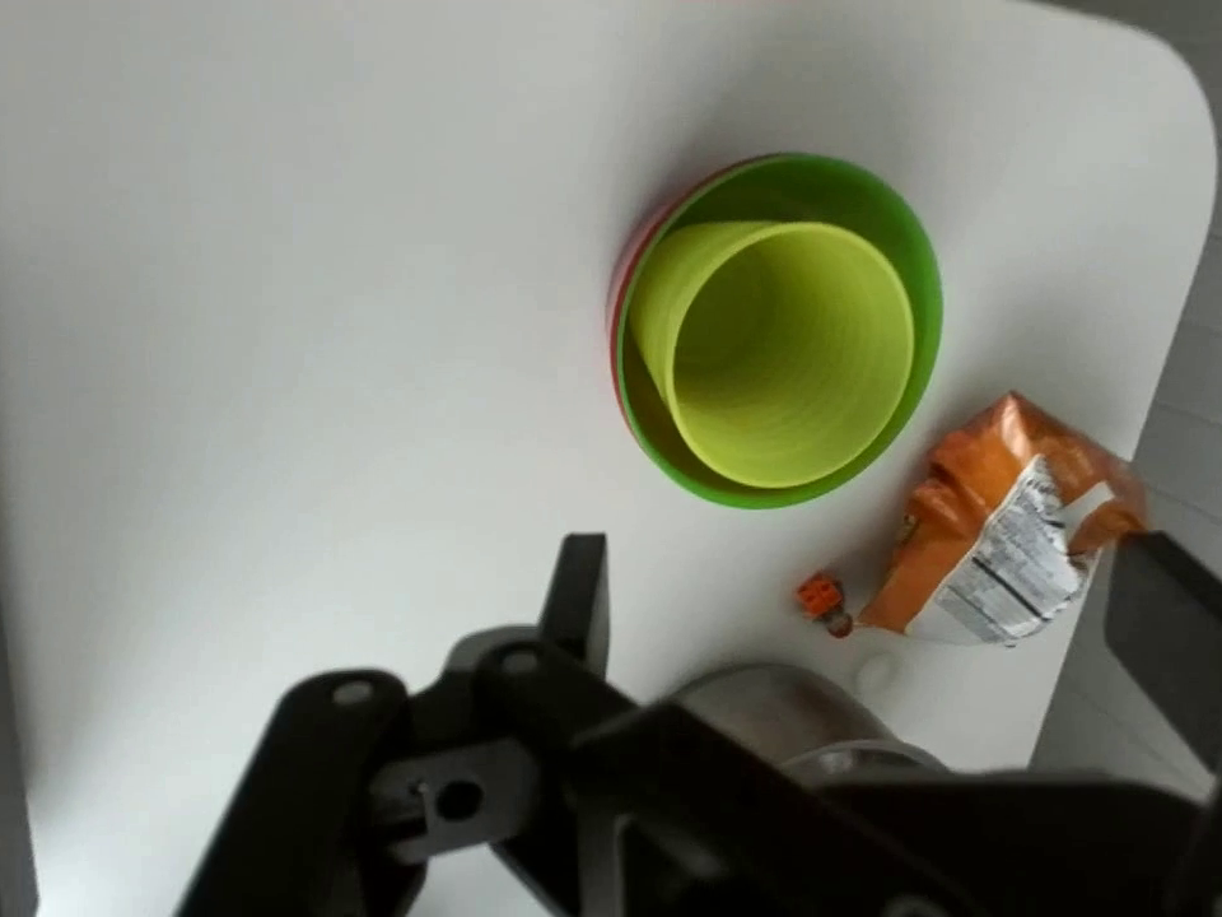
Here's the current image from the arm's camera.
With the camera held level facing south, which way from centre lies the orange snack bag at <1027, 498>, west or east?

West.

To put the orange snack bag at <1027, 498> at the image centre by turning the camera, should the camera turn left or right?

Right.

